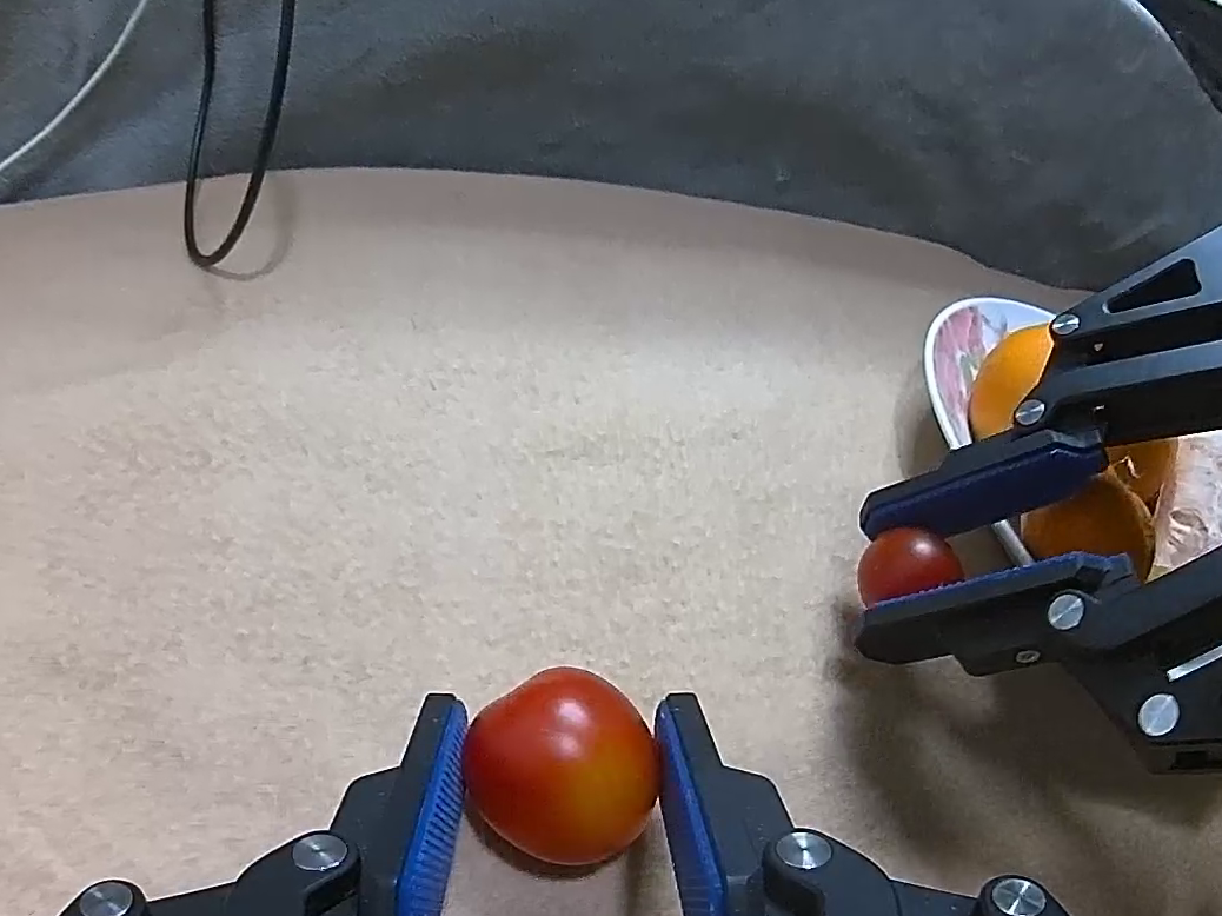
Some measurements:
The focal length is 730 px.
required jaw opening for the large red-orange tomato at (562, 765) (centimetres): 3.3
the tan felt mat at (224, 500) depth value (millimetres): 152
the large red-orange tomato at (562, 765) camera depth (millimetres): 106
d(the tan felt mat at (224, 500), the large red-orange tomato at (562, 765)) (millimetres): 98
